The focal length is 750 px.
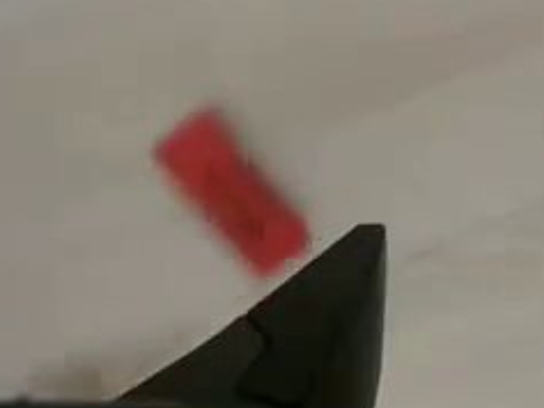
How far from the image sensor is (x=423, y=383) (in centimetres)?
25.2

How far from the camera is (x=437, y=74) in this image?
8.38 inches

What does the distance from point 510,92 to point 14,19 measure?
0.140 m

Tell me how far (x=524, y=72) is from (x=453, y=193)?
1.72 inches

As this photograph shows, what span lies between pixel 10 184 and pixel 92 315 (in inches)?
1.83

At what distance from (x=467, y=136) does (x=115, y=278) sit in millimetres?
114

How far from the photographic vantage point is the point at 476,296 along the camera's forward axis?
24.0cm

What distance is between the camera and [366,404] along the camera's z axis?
90 millimetres

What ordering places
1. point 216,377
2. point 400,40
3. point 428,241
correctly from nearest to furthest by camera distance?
1. point 216,377
2. point 400,40
3. point 428,241

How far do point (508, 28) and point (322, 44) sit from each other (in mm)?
55

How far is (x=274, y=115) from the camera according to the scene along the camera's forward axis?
217mm

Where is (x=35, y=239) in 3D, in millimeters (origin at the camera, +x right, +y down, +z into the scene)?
(-66, 9, 230)

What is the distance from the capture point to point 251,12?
0.675ft

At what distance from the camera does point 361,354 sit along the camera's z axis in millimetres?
83

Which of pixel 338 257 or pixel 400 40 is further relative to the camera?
pixel 400 40

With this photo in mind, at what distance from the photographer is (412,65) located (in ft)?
0.694

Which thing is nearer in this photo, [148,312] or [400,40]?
[400,40]

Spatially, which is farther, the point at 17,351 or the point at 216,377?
the point at 17,351

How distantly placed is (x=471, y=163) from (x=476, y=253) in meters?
0.031

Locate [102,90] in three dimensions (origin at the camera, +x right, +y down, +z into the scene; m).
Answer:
(-0.046, -0.032, 0.214)

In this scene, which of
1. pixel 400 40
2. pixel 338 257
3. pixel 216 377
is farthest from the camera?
pixel 400 40

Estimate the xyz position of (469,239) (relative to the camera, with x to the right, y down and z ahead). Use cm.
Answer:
(6.3, 1.1, 23.3)

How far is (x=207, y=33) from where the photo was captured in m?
0.208
